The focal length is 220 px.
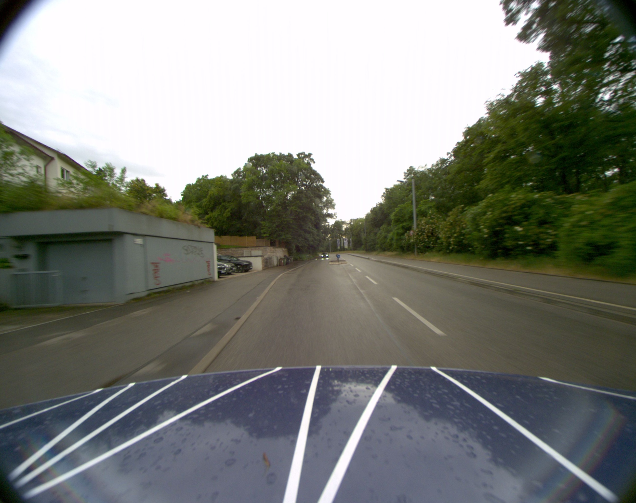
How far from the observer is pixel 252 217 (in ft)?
131

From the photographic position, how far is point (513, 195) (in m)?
11.5

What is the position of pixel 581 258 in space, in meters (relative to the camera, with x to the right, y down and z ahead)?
(9.69, 0.17, 8.25)

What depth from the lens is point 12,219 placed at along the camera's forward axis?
6.90 metres

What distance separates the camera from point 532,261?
32.2ft

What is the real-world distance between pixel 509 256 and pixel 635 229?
4964 millimetres

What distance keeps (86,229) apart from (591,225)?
16.4 metres

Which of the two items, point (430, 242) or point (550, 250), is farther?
point (430, 242)

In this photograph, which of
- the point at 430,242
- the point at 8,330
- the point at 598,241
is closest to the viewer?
the point at 8,330

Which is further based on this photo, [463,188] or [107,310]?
[463,188]

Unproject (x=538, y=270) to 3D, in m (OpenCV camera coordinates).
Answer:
(8.76, 0.65, 8.93)

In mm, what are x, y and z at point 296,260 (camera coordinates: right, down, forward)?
(-4097, 1252, 39776)

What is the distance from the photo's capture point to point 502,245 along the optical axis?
12.6 meters

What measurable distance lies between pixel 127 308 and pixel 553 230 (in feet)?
50.6

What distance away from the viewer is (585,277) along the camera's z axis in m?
7.11

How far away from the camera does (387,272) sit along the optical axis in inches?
499

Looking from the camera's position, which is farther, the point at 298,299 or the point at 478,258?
the point at 478,258

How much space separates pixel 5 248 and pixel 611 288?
17.7 meters

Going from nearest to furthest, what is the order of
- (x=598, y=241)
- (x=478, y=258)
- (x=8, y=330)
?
(x=8, y=330), (x=598, y=241), (x=478, y=258)

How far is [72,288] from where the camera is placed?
752 cm

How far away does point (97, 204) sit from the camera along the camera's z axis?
721cm

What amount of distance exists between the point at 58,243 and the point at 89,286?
5.38 feet

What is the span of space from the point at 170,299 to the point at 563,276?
547 inches
